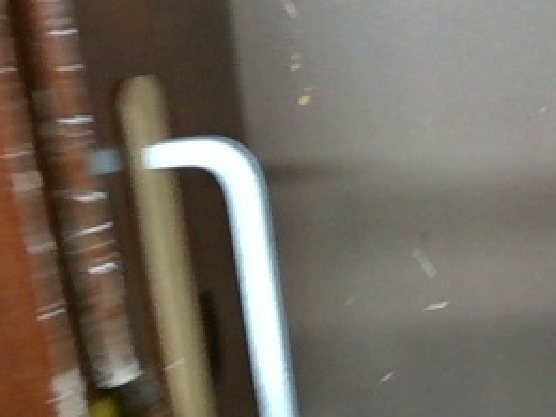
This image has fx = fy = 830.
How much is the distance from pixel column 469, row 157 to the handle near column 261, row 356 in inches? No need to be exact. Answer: approx 7 inches
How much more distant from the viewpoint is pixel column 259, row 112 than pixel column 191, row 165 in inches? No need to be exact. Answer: That's about 6 inches.
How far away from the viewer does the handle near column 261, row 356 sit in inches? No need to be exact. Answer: That's 10 inches.
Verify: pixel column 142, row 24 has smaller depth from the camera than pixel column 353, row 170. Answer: yes
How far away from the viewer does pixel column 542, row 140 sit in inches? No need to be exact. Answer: About 15 inches from the camera.
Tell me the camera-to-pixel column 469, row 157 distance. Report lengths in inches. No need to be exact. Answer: 16 inches, roughly.
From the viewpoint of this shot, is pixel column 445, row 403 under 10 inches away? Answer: no
